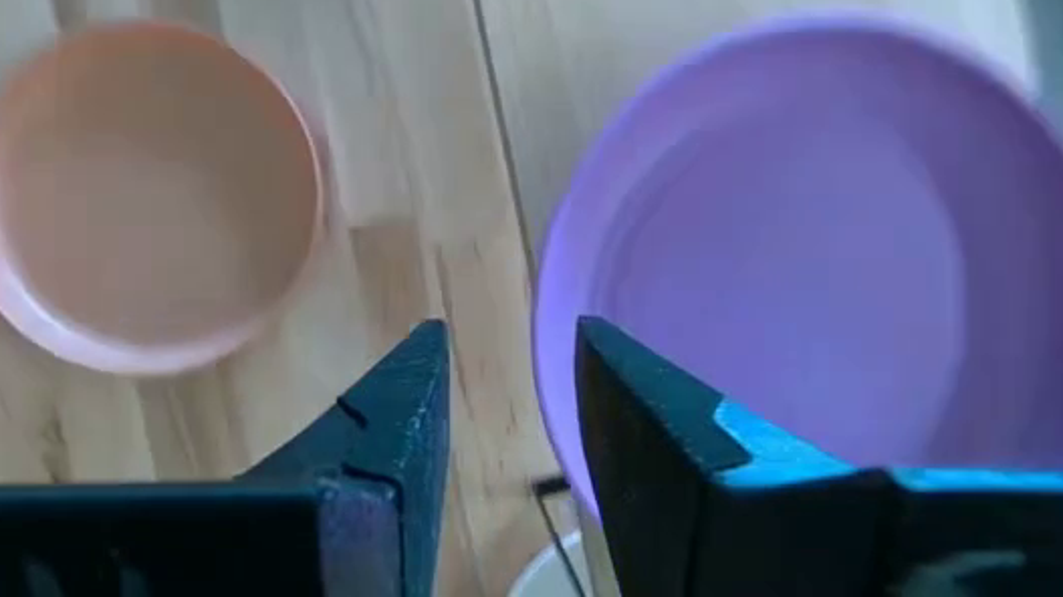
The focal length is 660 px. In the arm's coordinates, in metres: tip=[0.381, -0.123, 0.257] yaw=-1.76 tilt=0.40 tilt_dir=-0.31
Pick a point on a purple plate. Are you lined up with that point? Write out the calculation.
Purple plate: pixel (819, 224)
Spot straight below the gripper: (449, 284)
Offset right in the picture ≈ 0.126 m
Offset up in the picture ≈ 0.027 m
Picture right, in the arm's axes = (cos(yaw), sin(yaw)) = (cos(-1.76), sin(-1.76)) = (-0.188, -0.982)
Picture up, in the arm's axes = (-sin(yaw), cos(yaw)) = (0.982, -0.188)
Move = offset right × picture right + offset up × picture up = 0.126 × (-0.188, -0.982) + 0.027 × (0.982, -0.188) = (0.003, -0.129) m
New position = tip + move = (0.381, -0.123) + (0.003, -0.129) = (0.384, -0.252) m
Distance to move = √(0.003² + (-0.129)²) = 0.129 m
Lined up (within 0.02 m)? 0.129 ≥ 0.02, so no
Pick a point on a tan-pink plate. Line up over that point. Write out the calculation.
Tan-pink plate: pixel (144, 210)
Spot straight below the gripper: (449, 284)
Offset right in the picture ≈ -0.168 m
Offset up in the picture ≈ 0.040 m
Picture right, in the arm's axes = (cos(yaw), sin(yaw)) = (cos(-1.76), sin(-1.76)) = (-0.188, -0.982)
Picture up, in the arm's axes = (-sin(yaw), cos(yaw)) = (0.982, -0.188)
Move = offset right × picture right + offset up × picture up = -0.168 × (-0.188, -0.982) + 0.040 × (0.982, -0.188) = (0.071, 0.157) m
New position = tip + move = (0.381, -0.123) + (0.071, 0.157) = (0.452, 0.034) m
Distance to move = √(0.071² + 0.157²) = 0.172 m
Lined up to begin with (within 0.02 m)? 0.172 ≥ 0.02, so no
